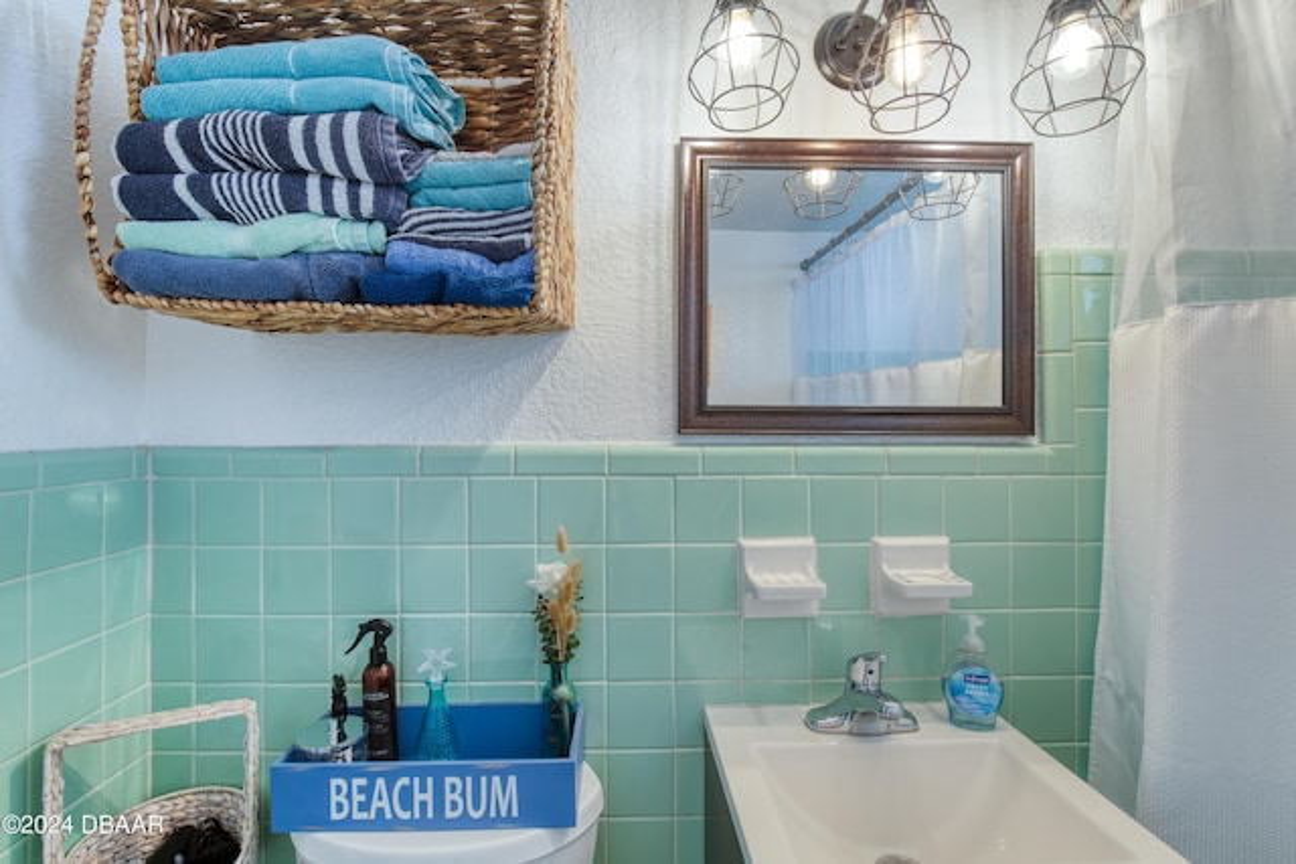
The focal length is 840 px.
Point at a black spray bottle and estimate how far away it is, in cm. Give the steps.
Location: (379, 693)
Opposite edges: (375, 618), (383, 759)
Size in the image = sqrt((383 - 375)^2 + (759 - 618)^2) = 141 px
True size: about 20.4 cm
Distance from the camera = focal length * true size / size in the image = 840 * 20.4 / 141 = 121.5 cm
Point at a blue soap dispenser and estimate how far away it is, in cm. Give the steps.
Location: (973, 682)
Opposite edges: (968, 616), (975, 729)
Size in the image = sqrt((975 - 968)^2 + (729 - 616)^2) = 113 px
True size: about 17.0 cm
Distance from the camera = focal length * true size / size in the image = 840 * 17.0 / 113 = 126.4 cm
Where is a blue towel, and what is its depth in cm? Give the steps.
Location: (310, 100)
Opposite edges: (144, 92), (460, 112)
Size in the image = sqrt((460 - 144)^2 + (112 - 92)^2) = 317 px
True size: about 39.6 cm
Distance from the camera = focal length * true size / size in the image = 840 * 39.6 / 317 = 104.9 cm
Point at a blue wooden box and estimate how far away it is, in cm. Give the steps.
Location: (436, 788)
Opposite edges: (270, 800), (582, 759)
Size in the image = sqrt((582 - 270)^2 + (800 - 759)^2) = 315 px
True size: about 40.8 cm
Distance from the camera = focal length * true size / size in the image = 840 * 40.8 / 315 = 108.8 cm
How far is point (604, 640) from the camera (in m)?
1.32
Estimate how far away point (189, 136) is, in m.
1.03
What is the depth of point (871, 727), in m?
1.24
